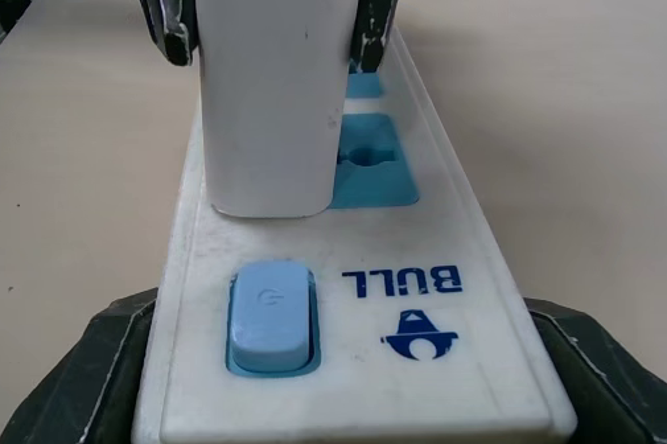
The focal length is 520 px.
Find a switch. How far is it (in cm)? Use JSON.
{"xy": [270, 334], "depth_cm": 6.8}
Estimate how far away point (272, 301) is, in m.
0.07
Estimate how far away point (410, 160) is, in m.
0.10
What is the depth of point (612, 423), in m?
0.06
